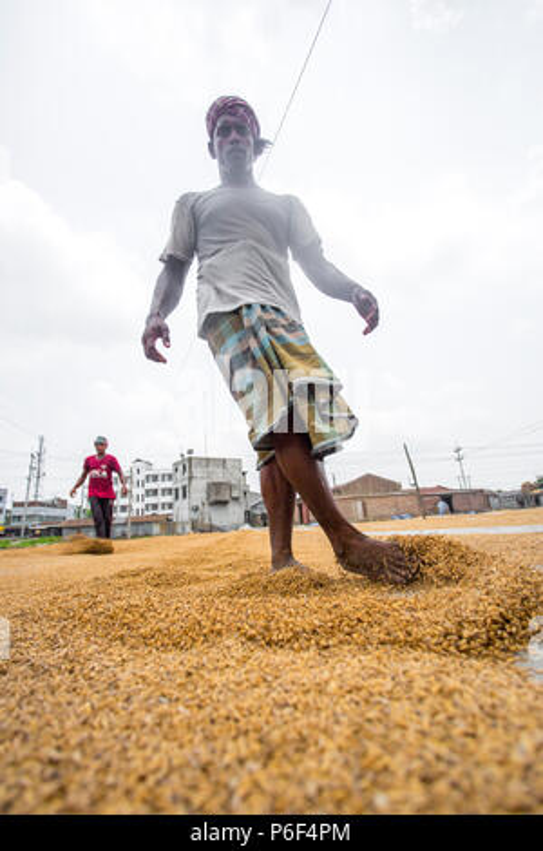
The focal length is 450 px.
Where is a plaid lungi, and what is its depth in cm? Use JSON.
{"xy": [279, 379], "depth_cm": 132.0}
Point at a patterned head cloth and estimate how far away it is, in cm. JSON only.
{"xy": [234, 111], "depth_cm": 176.2}
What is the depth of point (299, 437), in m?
1.300
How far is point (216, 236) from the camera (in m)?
1.622
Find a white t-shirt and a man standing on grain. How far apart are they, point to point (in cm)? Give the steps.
White t-shirt: at (239, 247), depth ≈ 156.8 cm
Man standing on grain: at (268, 335), depth ≈ 139.1 cm
Offset in the image plane ≈ 35.8 cm
Depth offset = 156.8 - 139.1 = 17.7 cm
Total distance = √(offset in the image plane² + depth offset²) = √(35.8² + 17.7²) = 39.9 cm
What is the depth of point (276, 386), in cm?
132.1
